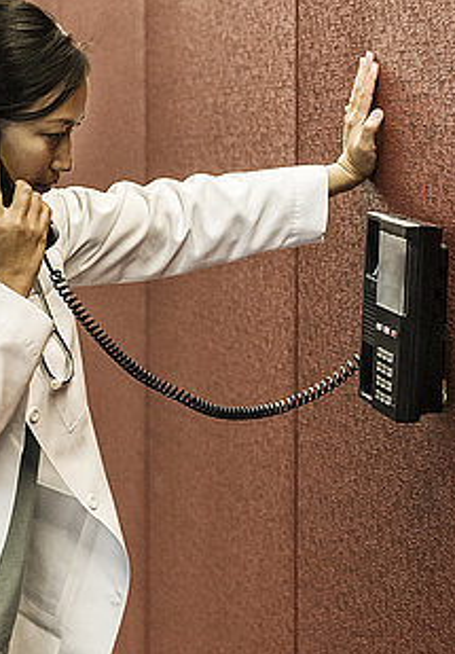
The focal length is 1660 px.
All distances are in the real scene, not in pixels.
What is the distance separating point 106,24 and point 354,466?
1.46 meters

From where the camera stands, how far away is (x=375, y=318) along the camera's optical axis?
1.91 m

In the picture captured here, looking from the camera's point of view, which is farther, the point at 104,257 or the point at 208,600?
the point at 208,600

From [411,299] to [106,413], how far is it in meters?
1.77

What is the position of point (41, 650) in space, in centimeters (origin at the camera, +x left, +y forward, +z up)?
(24, 213, -42)

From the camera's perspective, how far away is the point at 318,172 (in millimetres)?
2108

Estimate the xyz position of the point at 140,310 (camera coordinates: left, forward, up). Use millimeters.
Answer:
(166, 3174, 32)

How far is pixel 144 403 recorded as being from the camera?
3199 mm

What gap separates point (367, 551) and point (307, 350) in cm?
32

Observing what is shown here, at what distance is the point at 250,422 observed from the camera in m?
2.54

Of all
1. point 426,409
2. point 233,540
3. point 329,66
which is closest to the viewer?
point 426,409

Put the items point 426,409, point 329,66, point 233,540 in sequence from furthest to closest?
point 233,540 → point 329,66 → point 426,409

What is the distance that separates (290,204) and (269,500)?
540 mm

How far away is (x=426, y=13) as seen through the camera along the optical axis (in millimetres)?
1841

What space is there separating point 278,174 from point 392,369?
1.32 ft

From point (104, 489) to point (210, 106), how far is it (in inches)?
33.8

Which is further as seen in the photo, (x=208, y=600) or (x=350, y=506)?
(x=208, y=600)

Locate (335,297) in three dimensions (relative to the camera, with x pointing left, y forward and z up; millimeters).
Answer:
(-140, 2169, 39)

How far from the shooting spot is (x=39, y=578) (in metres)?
2.12

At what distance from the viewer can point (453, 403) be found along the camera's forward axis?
5.94 feet

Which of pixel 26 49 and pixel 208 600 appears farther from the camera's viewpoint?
pixel 208 600

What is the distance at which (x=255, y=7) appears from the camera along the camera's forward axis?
2447 mm

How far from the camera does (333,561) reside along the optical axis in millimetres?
2205
